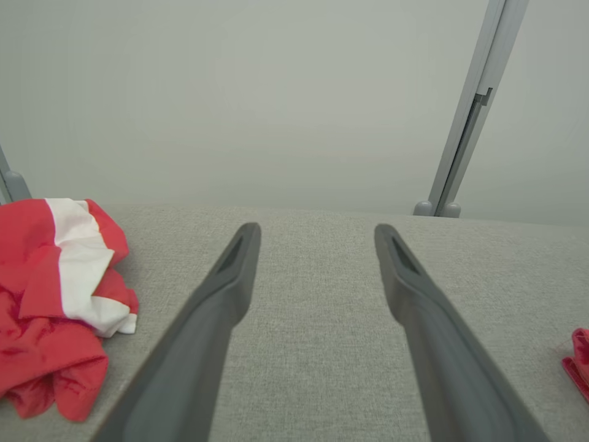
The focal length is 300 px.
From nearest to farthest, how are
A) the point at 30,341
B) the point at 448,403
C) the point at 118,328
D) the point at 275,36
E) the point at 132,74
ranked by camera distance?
the point at 448,403 → the point at 30,341 → the point at 118,328 → the point at 275,36 → the point at 132,74

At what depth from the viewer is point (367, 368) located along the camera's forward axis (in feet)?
0.67

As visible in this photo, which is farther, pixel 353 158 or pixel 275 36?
pixel 353 158

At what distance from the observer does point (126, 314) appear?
0.23m

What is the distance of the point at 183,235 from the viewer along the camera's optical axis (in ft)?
1.13

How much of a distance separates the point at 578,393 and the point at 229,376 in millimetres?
242

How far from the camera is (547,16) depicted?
1.512ft

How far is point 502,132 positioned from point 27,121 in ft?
3.28

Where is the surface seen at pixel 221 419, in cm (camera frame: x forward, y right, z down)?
(18.3, -4.3, 11.8)

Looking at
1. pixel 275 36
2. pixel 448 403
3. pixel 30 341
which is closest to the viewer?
pixel 448 403

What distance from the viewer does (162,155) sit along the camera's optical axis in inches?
26.51

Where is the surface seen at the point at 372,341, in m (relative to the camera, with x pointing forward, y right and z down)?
(0.223, 0.058, 0.091)

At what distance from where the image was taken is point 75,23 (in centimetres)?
54.5

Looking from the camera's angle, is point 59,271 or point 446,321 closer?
point 446,321

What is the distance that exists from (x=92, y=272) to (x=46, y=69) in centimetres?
59.6

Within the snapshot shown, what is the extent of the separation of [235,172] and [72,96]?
34.6 cm

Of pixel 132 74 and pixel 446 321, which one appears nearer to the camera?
pixel 446 321

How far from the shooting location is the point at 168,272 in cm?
28.9

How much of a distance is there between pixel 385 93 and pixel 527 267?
40.7cm

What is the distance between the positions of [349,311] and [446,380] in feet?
0.65

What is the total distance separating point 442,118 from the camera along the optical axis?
577 mm

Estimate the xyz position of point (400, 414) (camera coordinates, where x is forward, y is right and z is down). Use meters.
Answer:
(0.181, 0.066, 0.121)

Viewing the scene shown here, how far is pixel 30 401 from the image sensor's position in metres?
0.18
